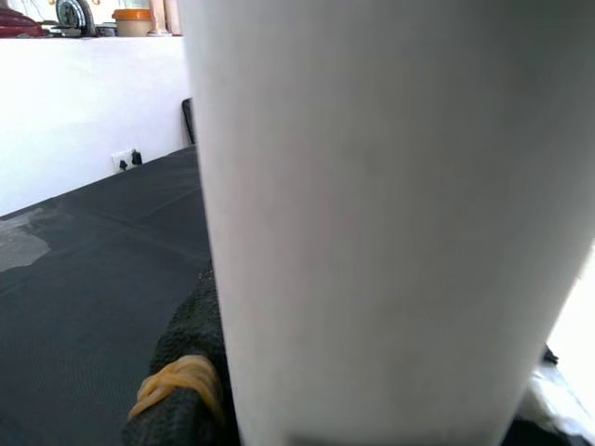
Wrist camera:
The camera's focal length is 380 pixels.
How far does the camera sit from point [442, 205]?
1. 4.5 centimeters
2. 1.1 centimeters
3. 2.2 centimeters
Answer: 1
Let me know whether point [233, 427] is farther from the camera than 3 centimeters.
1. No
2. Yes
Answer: 2
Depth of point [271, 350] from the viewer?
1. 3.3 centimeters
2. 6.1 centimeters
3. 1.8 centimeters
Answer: 2
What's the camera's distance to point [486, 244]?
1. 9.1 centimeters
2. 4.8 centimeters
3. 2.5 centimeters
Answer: 2
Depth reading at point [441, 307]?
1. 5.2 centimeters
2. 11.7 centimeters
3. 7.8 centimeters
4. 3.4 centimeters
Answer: 1
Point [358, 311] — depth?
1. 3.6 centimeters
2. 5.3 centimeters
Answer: 2
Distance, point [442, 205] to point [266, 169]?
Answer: 2.3 centimeters
